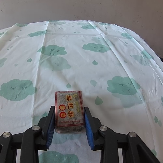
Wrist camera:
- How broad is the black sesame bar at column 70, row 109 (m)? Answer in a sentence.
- In reality, the black sesame bar at column 70, row 109 is 0.031 metres wide.
